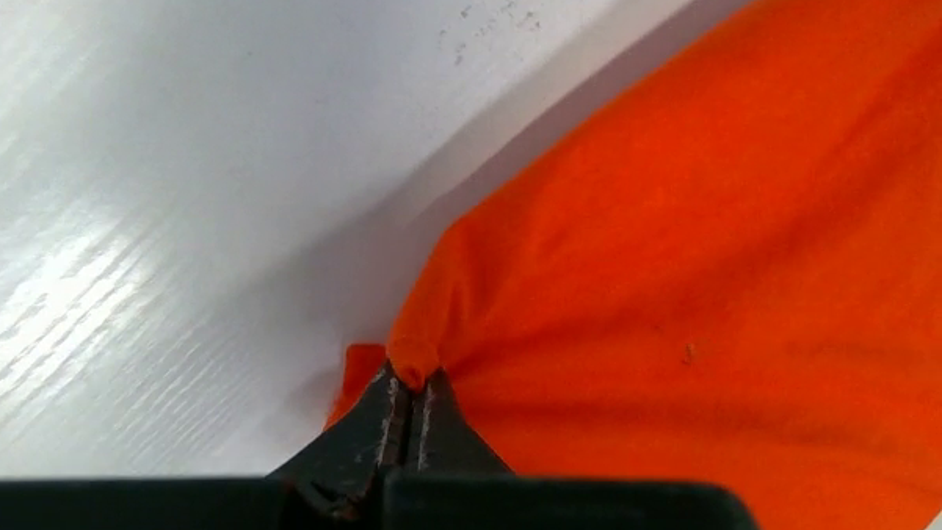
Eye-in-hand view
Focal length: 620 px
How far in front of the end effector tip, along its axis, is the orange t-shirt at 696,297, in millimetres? 32 millimetres
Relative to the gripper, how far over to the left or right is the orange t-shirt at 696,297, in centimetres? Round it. right: 8 centimetres
